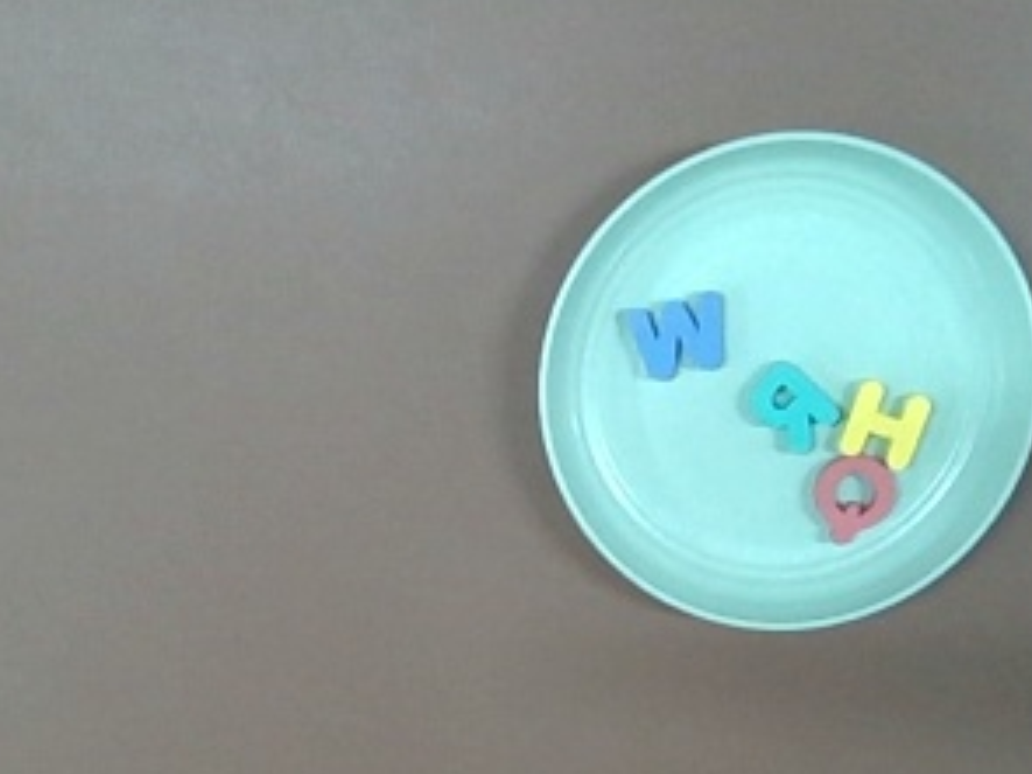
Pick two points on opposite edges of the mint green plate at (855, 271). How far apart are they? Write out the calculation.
Real span: about 19.8 cm
Opposite edges: (790, 134), (790, 628)
Span in the image = 628 - 134 = 494 px
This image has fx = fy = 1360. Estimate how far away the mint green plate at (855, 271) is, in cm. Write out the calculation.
Depth = focal length * real span / span in the image = 1360 * 19.8 / 494 = 54.5 cm
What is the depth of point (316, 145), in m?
0.563
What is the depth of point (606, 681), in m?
0.613
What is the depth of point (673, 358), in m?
0.562
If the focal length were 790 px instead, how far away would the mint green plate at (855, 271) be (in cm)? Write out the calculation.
Depth = focal length * real span / span in the image = 790 * 19.8 / 494 = 31.7 cm
